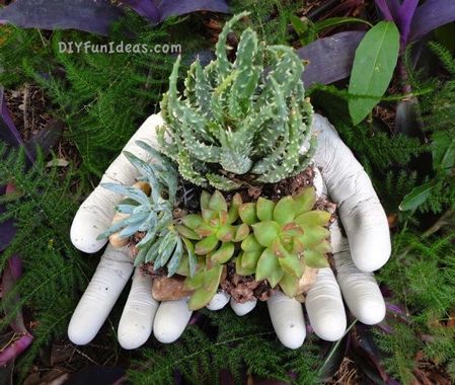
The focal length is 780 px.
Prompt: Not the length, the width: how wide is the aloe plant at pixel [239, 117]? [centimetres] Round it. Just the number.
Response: 10

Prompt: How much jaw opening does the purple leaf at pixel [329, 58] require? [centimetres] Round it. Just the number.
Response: 4

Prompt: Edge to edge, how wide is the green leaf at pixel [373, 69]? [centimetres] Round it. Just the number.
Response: 3

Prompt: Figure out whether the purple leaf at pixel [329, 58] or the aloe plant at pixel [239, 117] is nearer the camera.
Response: aloe plant

